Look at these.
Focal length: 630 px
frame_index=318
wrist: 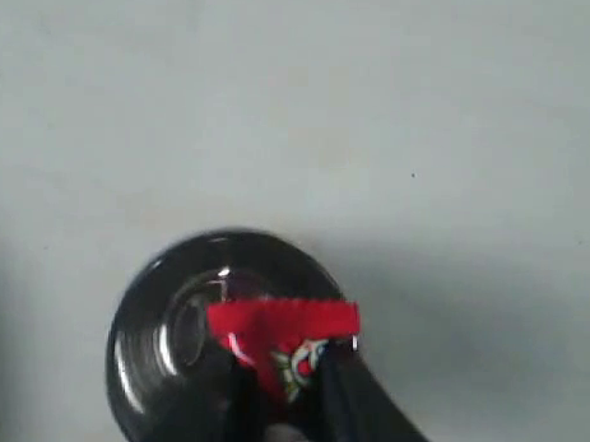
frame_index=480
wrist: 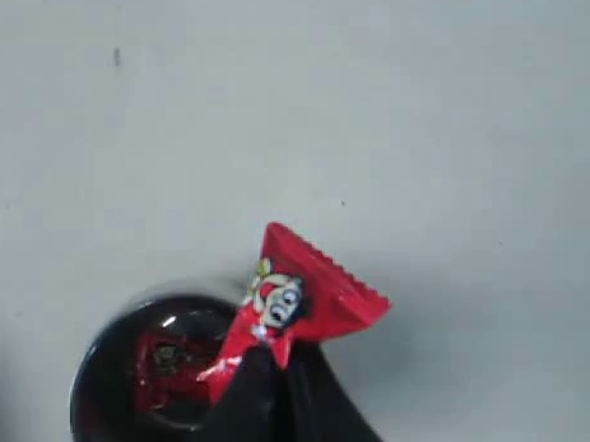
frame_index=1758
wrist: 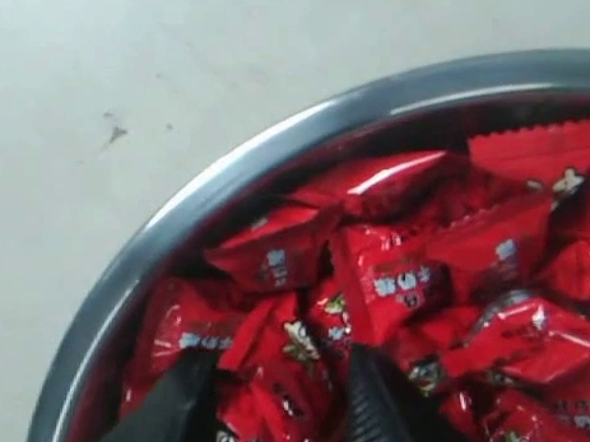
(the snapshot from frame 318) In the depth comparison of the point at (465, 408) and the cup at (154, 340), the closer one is the cup at (154, 340).
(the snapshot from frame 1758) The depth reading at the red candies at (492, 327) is 143 mm.
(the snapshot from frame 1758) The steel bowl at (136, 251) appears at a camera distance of 135 mm.
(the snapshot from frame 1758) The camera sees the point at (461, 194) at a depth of 141 mm.
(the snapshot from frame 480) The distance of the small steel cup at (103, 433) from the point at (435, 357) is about 147 mm.
